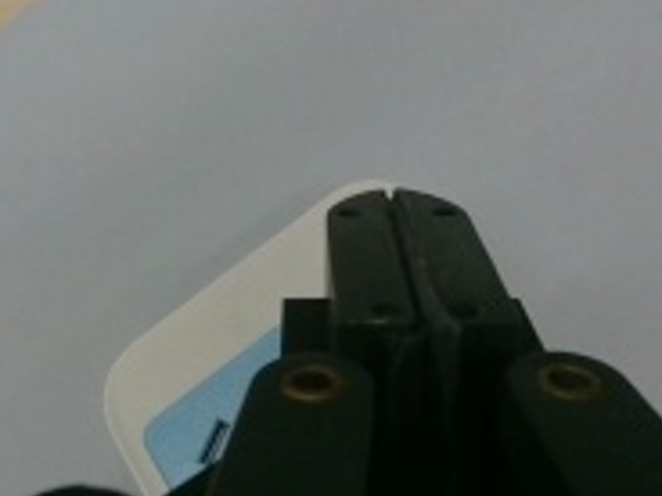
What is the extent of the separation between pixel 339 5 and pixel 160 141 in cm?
5.9

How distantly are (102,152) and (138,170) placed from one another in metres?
0.012

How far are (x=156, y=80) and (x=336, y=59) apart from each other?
49 mm

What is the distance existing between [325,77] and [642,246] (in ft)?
0.278

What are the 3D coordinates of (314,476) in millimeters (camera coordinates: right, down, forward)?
(-1, 18, 61)

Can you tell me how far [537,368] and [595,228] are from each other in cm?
10.3

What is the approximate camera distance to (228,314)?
147 millimetres

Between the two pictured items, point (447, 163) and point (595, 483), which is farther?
point (447, 163)

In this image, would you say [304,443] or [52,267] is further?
[52,267]

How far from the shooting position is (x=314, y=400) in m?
0.071

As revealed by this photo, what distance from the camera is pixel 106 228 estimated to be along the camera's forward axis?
0.193m

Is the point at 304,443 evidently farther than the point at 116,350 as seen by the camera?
No

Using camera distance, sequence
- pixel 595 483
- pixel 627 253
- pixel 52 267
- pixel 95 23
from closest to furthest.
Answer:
pixel 595 483 → pixel 627 253 → pixel 52 267 → pixel 95 23

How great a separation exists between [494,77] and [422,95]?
0.018 m

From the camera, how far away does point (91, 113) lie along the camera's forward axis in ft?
0.674

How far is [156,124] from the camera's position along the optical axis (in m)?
0.200

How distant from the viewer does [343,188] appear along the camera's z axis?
18.3 cm

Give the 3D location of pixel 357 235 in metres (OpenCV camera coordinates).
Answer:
(0.004, -0.002, 0.104)

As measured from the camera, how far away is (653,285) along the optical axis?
0.163 m

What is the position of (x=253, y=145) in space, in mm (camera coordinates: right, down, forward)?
(-19, -26, 192)

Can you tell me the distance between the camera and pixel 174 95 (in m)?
0.202

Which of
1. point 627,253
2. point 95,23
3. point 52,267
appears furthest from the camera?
point 95,23

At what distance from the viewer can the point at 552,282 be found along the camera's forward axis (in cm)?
16.8
